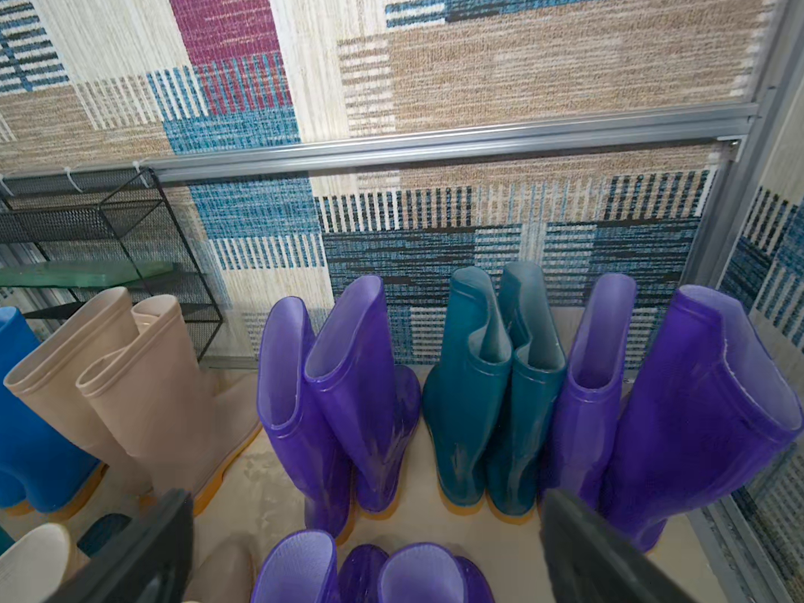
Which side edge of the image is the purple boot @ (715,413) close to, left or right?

right

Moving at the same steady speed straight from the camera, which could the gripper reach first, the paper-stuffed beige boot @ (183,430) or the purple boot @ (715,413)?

the purple boot

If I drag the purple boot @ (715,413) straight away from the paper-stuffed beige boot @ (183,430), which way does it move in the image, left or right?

right

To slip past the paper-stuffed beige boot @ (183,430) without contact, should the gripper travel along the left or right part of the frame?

right

